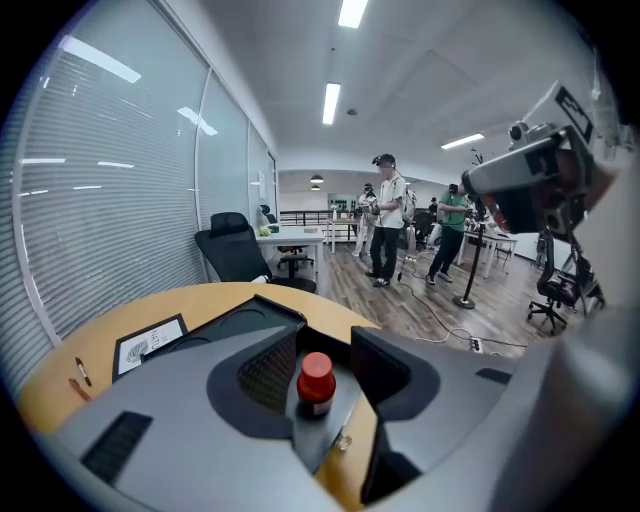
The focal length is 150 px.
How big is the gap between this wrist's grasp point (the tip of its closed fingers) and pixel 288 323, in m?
0.16

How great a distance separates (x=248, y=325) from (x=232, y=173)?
1.82 m

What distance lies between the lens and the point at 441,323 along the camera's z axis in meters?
1.22

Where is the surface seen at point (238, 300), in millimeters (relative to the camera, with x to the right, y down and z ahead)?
(-252, 138, 413)

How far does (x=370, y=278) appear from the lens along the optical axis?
7.520ft

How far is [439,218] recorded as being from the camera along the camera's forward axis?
2.02m

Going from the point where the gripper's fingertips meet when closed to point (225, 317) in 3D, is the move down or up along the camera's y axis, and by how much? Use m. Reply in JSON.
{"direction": "down", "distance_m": 0.061}

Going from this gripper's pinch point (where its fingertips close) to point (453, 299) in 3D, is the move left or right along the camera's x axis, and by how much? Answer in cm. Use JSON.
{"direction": "right", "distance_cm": 166.8}

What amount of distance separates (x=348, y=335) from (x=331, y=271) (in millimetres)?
2278

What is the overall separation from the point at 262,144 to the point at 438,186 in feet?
19.49

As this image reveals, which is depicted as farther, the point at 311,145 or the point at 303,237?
the point at 311,145

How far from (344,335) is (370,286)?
1892 mm

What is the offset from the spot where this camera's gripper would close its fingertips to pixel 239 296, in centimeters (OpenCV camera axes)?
(-27.0, 7.9, 32.8)

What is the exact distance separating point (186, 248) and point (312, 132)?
4091 millimetres

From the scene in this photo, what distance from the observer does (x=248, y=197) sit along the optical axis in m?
1.95

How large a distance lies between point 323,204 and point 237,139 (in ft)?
12.10

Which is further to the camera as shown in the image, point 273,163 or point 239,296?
point 273,163

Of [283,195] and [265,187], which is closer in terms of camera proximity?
[265,187]

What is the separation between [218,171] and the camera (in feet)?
3.81

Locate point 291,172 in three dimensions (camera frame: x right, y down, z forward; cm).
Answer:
(-88.7, -244.2, 407.6)

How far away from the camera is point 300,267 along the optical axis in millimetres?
2719

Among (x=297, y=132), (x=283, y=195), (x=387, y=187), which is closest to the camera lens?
(x=387, y=187)

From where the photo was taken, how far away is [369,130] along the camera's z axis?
332.9 centimetres

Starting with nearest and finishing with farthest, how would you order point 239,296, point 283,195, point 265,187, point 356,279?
point 239,296 < point 356,279 < point 265,187 < point 283,195

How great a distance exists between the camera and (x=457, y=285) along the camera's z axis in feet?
6.06

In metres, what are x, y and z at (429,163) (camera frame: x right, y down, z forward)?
(3.433, -2.927, 3.762)

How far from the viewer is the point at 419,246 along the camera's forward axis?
4047 millimetres
